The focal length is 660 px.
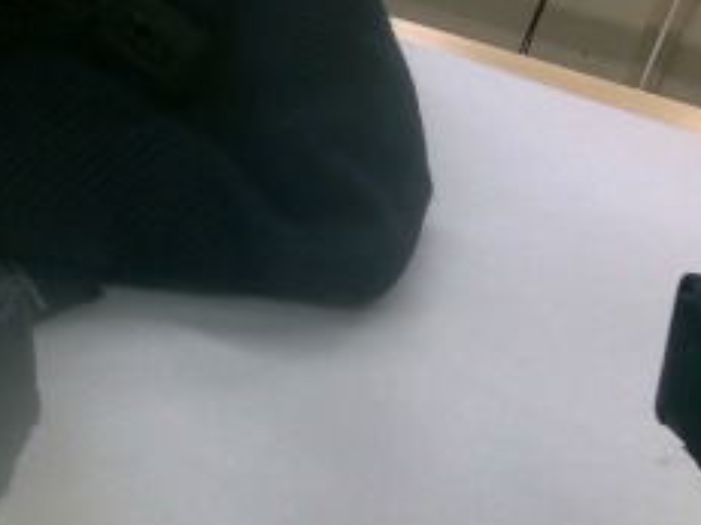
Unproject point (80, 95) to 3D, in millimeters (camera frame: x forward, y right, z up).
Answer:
(186, -80, 49)

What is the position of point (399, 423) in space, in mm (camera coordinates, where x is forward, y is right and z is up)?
(190, 13, -46)

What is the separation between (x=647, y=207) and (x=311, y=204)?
17.5 centimetres

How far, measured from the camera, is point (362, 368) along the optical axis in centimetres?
20.4

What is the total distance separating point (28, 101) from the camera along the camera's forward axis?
0.182 meters

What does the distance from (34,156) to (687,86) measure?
4.879ft

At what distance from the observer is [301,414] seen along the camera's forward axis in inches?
7.35

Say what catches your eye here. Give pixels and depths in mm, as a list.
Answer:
- garment (101, 177): 191 mm

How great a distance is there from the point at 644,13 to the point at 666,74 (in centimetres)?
13.4

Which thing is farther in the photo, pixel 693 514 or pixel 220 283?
pixel 220 283

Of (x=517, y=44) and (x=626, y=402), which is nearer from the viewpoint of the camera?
(x=626, y=402)

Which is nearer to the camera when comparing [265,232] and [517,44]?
[265,232]

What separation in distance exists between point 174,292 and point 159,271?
0.051 feet

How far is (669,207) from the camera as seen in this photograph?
311mm

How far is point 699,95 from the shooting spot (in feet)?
4.618

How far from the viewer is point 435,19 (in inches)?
60.39

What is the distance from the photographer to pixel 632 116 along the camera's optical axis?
394mm

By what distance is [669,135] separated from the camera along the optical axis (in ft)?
1.243
